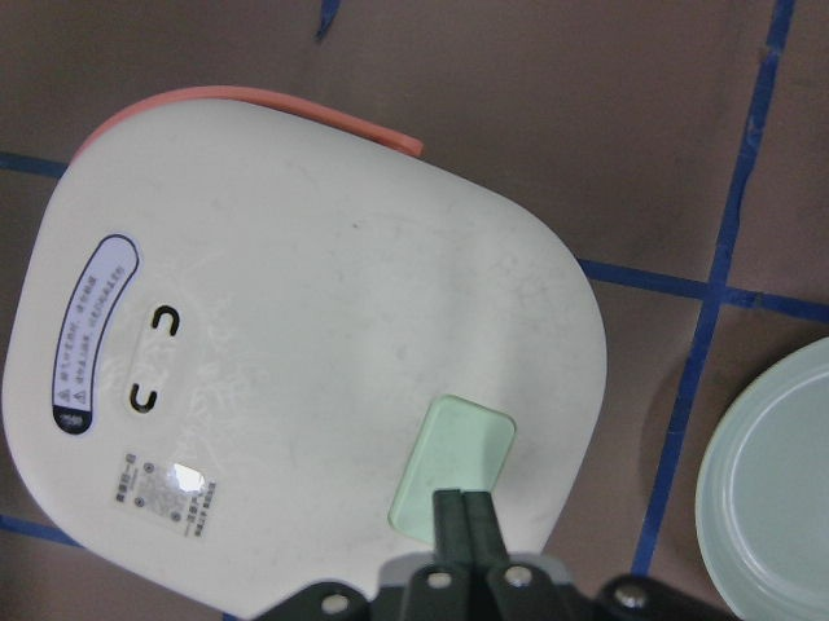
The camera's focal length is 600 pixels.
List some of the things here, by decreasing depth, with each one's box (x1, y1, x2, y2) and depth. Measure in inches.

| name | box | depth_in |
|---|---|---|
| light green plate | [696, 339, 829, 621] | 13.5 |
| light green plate | [389, 396, 516, 543] | 6.8 |
| white plastic cutting board | [3, 101, 605, 617] | 6.8 |

